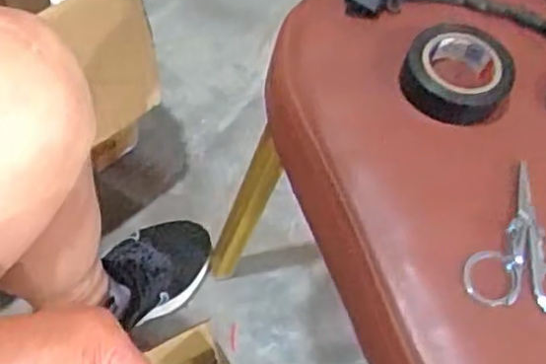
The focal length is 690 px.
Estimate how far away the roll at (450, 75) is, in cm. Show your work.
Endpoints: (399, 75), (515, 75)
Physical size ≈ 6.6 cm
Apparent size = 515 − 399 = 116 px
Distance from the camera = focal length × physical size ÷ apparent size = 690 × 6.6 ÷ 116 = 39.3 cm
